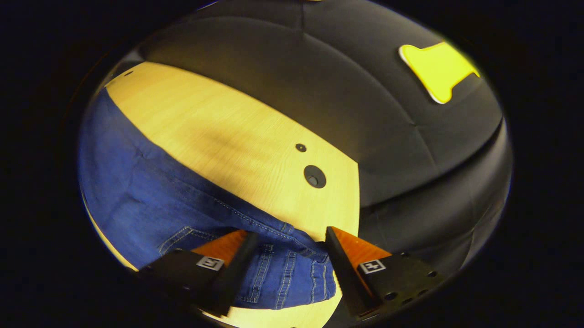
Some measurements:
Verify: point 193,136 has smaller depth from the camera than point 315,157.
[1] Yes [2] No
1
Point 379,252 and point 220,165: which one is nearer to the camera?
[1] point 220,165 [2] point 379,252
2
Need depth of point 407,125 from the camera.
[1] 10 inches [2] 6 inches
1
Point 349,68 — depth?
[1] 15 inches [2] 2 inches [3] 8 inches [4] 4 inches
3
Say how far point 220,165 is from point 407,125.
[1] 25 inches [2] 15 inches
2
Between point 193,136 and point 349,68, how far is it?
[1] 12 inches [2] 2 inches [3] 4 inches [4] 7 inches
1
